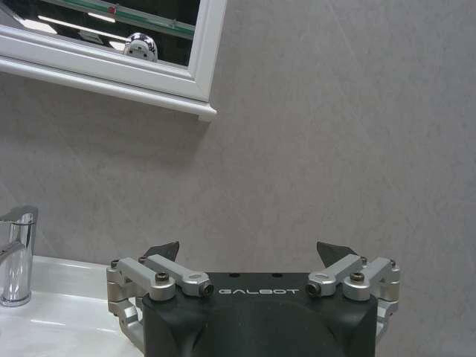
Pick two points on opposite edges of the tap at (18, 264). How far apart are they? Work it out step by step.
Real size ~ 19.2 cm
Endpoints: (18, 207), (18, 305)
Apparent size = 305 - 207 = 98 px
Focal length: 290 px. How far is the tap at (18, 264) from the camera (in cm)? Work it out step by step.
Distance = focal length * real size / apparent size = 290 * 19.2 / 98 = 56.8 cm
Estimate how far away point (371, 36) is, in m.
0.675
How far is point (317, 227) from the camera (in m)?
0.710
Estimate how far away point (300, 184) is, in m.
0.693
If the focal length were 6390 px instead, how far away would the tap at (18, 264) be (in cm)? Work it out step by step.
Distance = focal length * real size / apparent size = 6390 * 19.2 / 98 = 1251.9 cm
